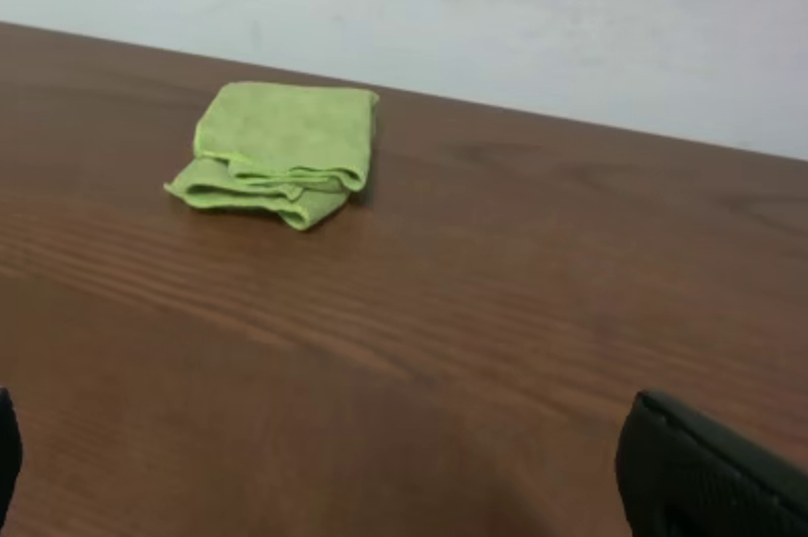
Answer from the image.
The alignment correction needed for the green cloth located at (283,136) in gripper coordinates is 0.021m left and 0.092m down.
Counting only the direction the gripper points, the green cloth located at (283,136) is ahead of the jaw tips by 0.350m.
